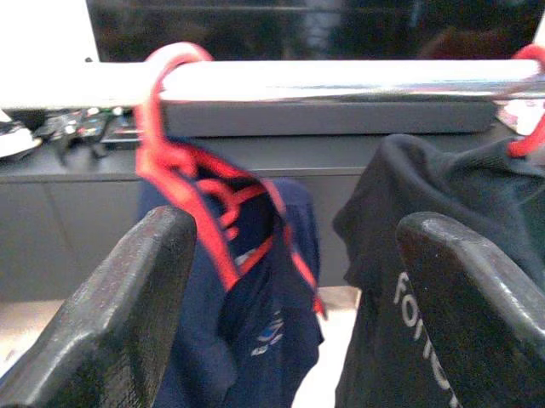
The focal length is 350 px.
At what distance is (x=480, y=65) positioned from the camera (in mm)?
169

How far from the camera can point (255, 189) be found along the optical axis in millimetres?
250

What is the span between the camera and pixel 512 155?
0.182 m

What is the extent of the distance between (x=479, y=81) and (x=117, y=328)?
186 mm

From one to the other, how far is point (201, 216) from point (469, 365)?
0.505 ft

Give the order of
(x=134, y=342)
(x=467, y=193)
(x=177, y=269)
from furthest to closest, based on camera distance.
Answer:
(x=467, y=193), (x=177, y=269), (x=134, y=342)

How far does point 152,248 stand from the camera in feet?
0.232

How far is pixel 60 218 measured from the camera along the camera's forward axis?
0.703 meters

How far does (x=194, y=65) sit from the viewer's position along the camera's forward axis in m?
0.164

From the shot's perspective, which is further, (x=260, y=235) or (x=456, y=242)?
(x=260, y=235)

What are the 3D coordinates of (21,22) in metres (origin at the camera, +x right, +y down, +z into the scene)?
(-0.630, -0.456, 0.864)

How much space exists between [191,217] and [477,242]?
71 millimetres

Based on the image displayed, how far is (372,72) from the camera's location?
16.6 cm

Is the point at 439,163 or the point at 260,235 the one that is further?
the point at 260,235

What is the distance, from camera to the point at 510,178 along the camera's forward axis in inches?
7.10

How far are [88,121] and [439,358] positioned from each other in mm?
952

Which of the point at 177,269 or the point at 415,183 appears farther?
the point at 415,183

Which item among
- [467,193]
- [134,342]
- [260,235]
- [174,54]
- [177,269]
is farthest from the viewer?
[260,235]

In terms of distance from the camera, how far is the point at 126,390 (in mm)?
60

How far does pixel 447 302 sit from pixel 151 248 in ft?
0.214

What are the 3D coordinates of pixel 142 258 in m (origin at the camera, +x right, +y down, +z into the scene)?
(-0.026, 0.011, 0.067)

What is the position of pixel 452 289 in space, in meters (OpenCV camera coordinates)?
(0.039, 0.018, 0.075)

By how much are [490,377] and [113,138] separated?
815 millimetres
